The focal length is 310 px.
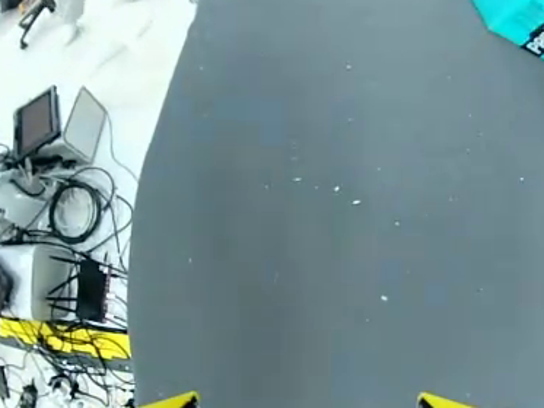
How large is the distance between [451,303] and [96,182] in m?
1.079

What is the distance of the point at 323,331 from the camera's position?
0.258 meters

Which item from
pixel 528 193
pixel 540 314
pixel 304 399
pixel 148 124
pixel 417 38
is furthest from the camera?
pixel 148 124

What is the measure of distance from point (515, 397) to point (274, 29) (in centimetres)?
56.2

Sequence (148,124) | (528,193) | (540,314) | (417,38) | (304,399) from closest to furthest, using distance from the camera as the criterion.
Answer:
(304,399), (540,314), (528,193), (417,38), (148,124)

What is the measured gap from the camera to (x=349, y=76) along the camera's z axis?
33.4 centimetres

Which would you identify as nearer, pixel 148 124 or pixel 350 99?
pixel 350 99

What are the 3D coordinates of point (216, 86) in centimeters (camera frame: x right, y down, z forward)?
(-6.4, -13.6, 32.8)

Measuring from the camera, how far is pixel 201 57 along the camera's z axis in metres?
0.342

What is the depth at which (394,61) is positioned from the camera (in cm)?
34.6

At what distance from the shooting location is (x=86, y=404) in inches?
33.47

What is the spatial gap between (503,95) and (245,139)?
0.384 meters

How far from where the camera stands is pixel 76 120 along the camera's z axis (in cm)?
86.0

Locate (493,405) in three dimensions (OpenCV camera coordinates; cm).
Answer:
(26.6, 22.4, 23.3)

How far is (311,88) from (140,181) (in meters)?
0.206

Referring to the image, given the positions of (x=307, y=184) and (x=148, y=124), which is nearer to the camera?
(x=307, y=184)

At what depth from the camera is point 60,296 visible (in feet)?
2.622

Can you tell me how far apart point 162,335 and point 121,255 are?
76.5 cm

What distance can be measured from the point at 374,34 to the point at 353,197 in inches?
9.79

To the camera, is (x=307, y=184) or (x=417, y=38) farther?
(x=417, y=38)

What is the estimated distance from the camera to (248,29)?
0.355 meters

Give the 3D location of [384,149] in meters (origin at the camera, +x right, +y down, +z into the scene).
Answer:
(0.116, -0.063, 0.309)

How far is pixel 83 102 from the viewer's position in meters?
0.883
